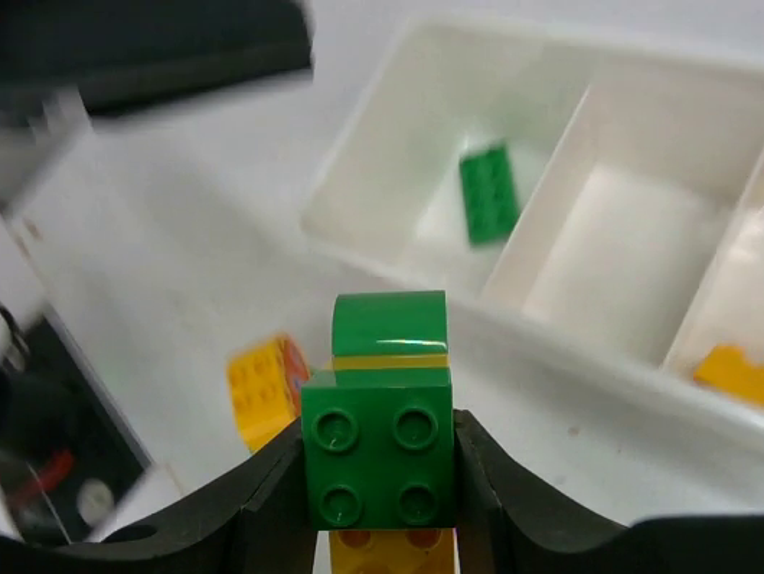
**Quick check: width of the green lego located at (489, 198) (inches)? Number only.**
1.2

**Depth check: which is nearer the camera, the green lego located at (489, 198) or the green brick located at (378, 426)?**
green brick

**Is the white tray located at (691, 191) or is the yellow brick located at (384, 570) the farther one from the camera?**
white tray

